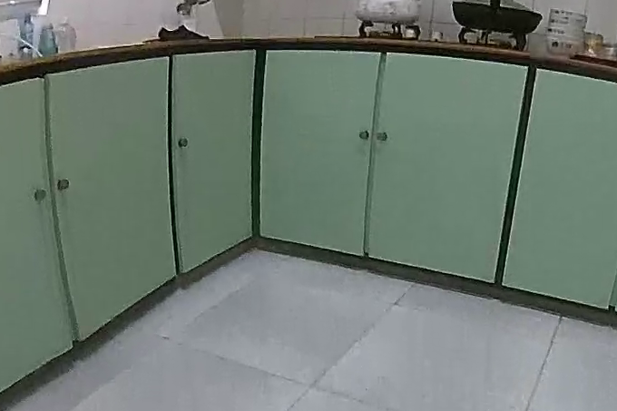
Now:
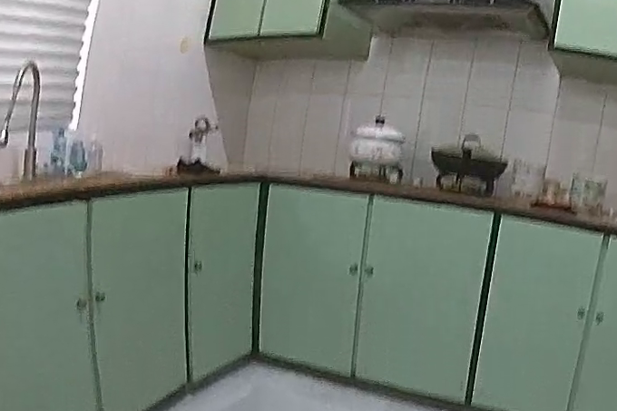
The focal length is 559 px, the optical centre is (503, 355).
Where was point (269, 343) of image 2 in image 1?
[271, 225]
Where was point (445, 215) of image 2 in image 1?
[471, 69]
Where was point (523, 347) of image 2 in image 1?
[563, 219]
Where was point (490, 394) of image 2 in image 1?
[523, 276]
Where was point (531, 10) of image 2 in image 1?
out of view
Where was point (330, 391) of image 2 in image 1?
[340, 275]
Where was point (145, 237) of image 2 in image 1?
[117, 112]
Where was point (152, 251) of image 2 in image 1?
[127, 128]
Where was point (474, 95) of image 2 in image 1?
out of view
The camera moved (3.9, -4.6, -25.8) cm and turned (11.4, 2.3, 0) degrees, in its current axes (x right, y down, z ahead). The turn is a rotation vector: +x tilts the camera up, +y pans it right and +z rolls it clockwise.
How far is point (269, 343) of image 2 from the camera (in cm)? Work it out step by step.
Same point in image 1: (271, 225)
Lens distortion: too large to triangulate
Depth ≈ 213.6 cm
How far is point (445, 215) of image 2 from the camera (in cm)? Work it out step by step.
Same point in image 1: (471, 69)
Lens distortion: too large to triangulate
Depth ≈ 184.0 cm
